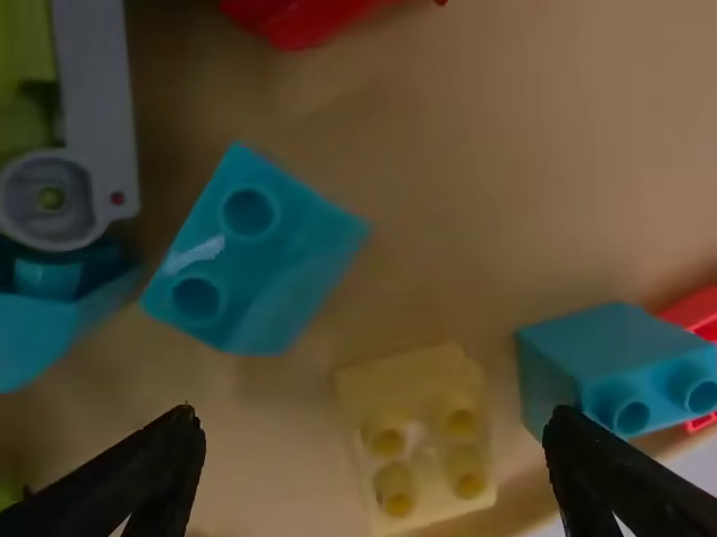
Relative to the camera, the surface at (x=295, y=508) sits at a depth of 4.8 in.
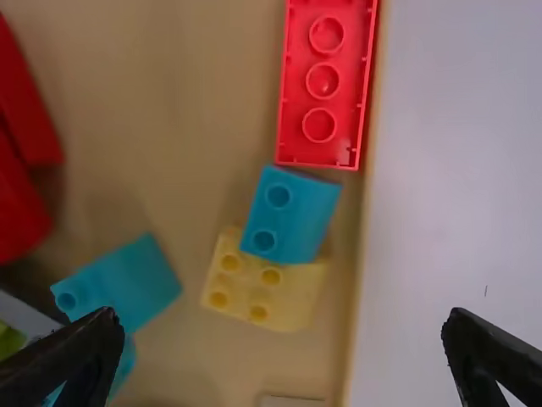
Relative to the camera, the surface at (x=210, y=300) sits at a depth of 5.5 in.
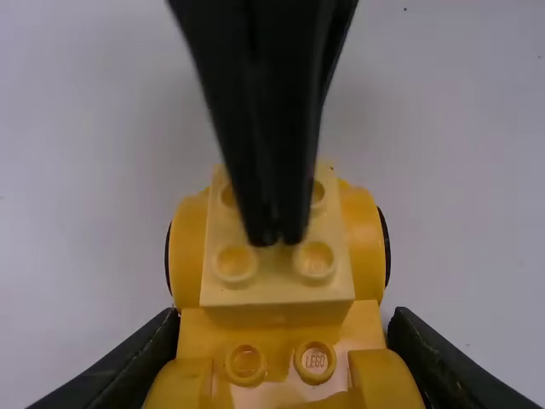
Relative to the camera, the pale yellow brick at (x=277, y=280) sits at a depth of 2.9 in.
